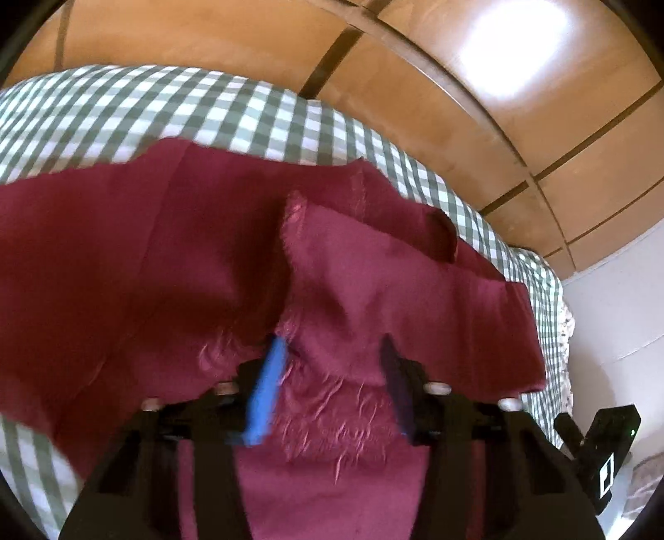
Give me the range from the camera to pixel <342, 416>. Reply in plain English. In camera coordinates, pixel <342, 416> has a depth of 5.3 in.
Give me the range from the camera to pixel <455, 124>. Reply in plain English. In camera coordinates, pixel <455, 124> has a depth of 11.5 in.
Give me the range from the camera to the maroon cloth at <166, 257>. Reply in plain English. In camera coordinates, the maroon cloth at <166, 257> has a depth of 4.5 in.
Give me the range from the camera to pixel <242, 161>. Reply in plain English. In camera coordinates, pixel <242, 161> has a depth of 6.2 in.
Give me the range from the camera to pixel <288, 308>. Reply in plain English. In camera coordinates, pixel <288, 308> has a depth of 5.2 in.
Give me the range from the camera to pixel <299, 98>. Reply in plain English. In camera coordinates, pixel <299, 98> has a depth of 9.2 in.
